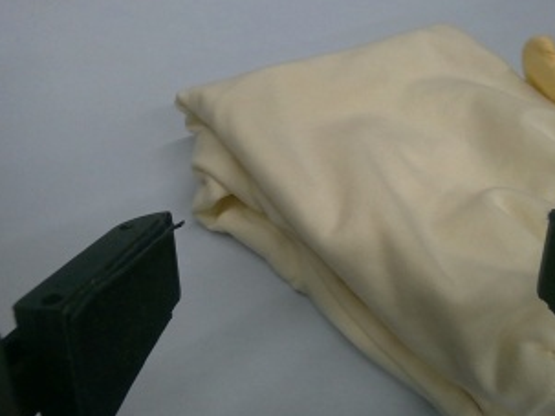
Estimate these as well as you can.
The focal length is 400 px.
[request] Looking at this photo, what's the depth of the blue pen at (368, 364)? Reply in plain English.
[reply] I don't see the blue pen anywhere in the frame.
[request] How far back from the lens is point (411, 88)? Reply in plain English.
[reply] Point (411, 88) sits about 7.5 inches away.
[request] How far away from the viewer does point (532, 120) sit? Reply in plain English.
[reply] The camera is 6.2 inches from point (532, 120).
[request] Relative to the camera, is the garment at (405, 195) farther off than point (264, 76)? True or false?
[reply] false
